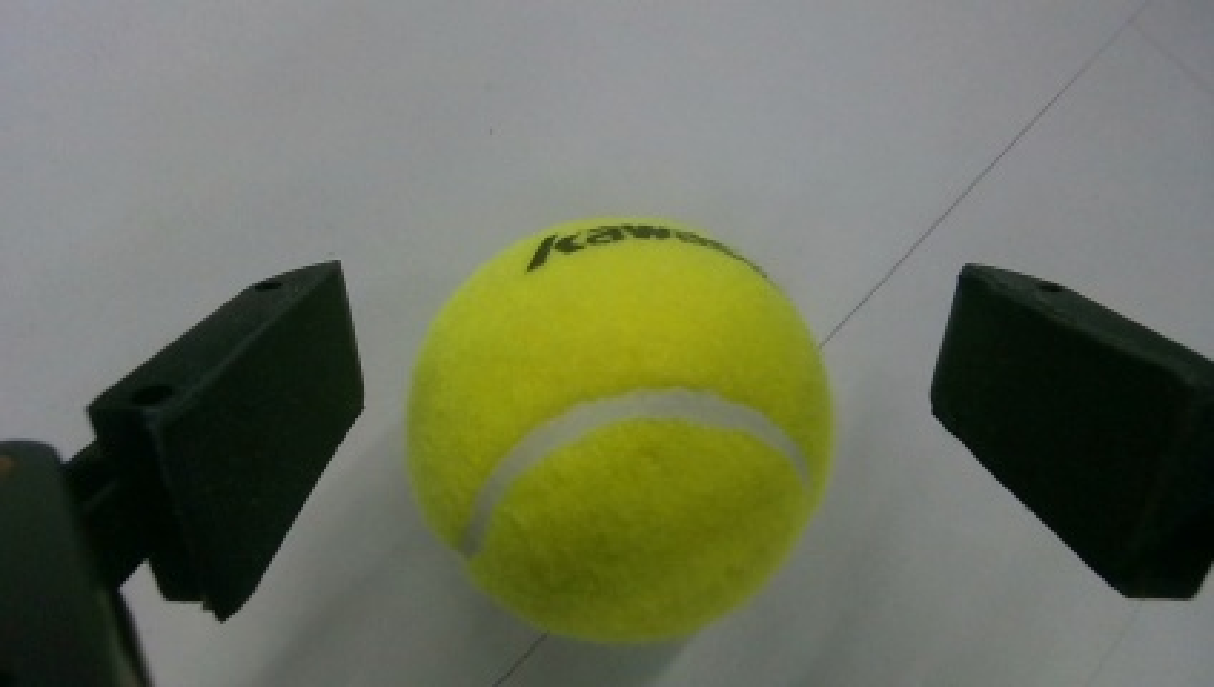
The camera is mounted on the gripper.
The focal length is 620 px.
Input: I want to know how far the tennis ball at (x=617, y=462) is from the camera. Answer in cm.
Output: 7.1
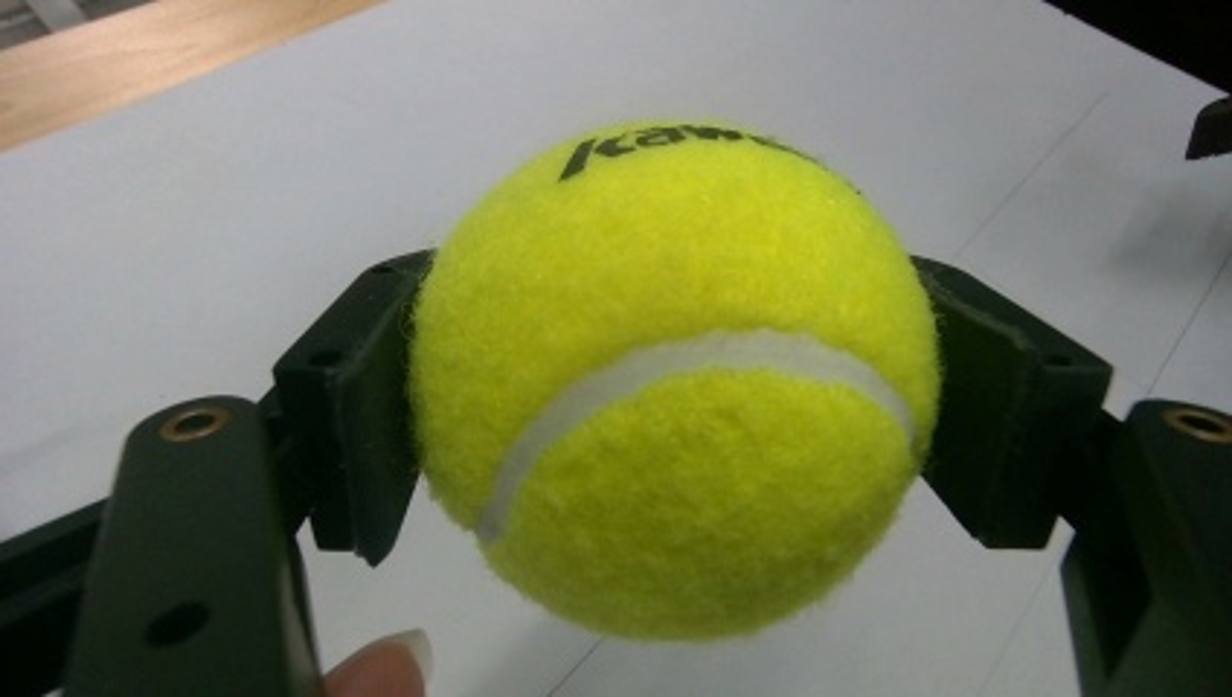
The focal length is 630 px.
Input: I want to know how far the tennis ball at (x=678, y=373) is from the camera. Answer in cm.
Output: 6.5
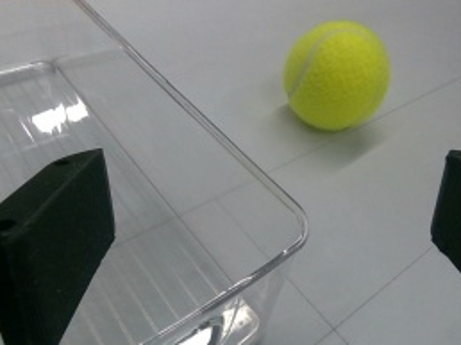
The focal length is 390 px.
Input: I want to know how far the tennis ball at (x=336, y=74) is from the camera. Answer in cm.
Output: 21.9
